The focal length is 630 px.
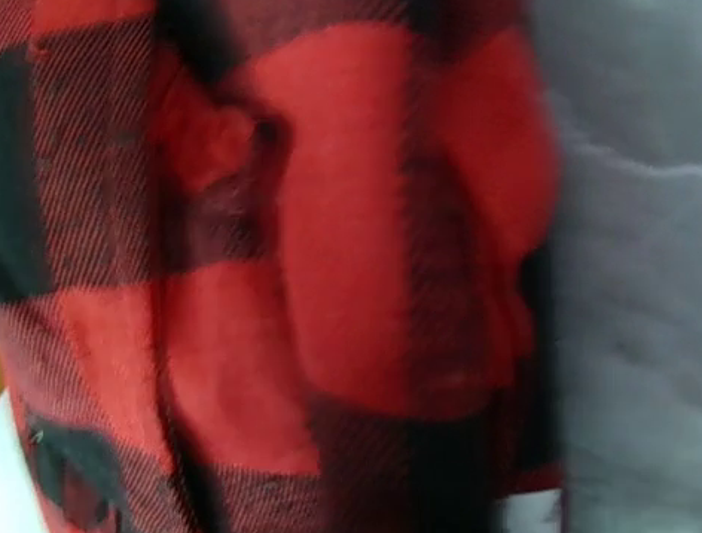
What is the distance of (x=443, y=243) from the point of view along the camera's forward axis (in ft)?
0.252

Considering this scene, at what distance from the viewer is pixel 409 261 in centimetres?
7.7

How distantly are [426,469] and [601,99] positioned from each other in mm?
54

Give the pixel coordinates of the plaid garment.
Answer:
(308, 285)

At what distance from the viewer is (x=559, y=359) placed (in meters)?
0.084

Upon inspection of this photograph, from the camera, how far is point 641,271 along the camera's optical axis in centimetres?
7.3

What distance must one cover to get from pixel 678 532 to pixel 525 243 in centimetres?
4.5

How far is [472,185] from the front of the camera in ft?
0.257

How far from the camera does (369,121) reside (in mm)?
76

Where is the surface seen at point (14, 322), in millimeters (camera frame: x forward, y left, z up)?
(119, 73, -10)

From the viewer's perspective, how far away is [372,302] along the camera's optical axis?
0.078 metres

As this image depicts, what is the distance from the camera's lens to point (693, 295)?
68 mm

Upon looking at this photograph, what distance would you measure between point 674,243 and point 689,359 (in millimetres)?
15

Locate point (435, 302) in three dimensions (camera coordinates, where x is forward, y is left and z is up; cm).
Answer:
(7.7, -1.0, -0.4)
